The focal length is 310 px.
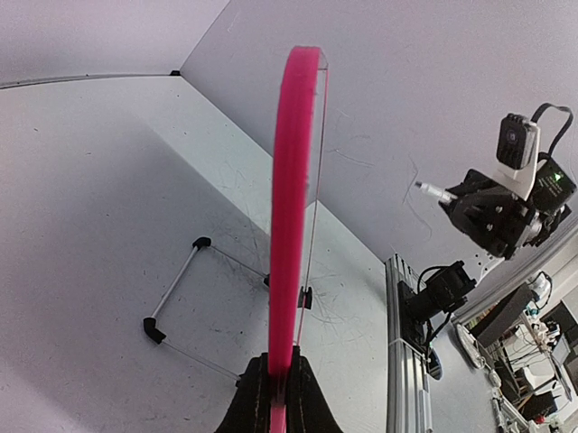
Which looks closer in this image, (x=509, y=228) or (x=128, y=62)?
(x=509, y=228)

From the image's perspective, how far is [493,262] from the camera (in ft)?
1.618

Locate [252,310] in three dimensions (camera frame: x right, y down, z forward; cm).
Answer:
(-3.4, 11.8, 34.7)

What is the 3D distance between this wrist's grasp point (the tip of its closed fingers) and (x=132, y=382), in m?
0.179

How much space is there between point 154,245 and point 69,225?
0.096m

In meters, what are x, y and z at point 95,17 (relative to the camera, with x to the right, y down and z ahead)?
(-0.304, -0.316, 0.369)

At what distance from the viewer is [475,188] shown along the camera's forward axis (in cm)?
27.3

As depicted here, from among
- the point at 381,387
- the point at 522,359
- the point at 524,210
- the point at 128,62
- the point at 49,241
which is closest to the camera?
the point at 49,241

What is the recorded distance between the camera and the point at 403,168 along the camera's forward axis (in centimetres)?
66.7

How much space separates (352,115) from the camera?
2.169ft

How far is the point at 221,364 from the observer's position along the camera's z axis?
0.878ft

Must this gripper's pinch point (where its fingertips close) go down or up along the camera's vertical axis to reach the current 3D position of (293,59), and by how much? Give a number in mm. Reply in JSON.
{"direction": "up", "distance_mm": 83}

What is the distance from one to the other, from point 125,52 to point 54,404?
59.2 centimetres

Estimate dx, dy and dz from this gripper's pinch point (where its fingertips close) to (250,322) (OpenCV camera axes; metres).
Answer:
(-0.035, 0.075, 0.239)

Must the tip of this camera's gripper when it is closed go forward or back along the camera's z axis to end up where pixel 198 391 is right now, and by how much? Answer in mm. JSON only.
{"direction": "forward", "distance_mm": 138}

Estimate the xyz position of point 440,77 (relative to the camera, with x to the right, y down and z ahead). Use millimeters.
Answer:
(350, -294, 571)

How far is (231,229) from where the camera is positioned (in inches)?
16.81

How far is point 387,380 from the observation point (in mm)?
424

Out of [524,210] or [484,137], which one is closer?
[524,210]

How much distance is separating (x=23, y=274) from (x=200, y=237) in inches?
8.51

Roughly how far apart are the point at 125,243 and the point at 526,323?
3.221m

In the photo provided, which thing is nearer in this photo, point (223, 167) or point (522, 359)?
point (223, 167)

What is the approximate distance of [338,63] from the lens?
62.8 cm

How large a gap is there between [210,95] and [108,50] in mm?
311

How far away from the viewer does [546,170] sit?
10.67 inches

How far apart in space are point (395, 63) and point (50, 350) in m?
0.737

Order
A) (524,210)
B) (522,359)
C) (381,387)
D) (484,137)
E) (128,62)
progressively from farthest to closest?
1. (522,359)
2. (484,137)
3. (128,62)
4. (381,387)
5. (524,210)
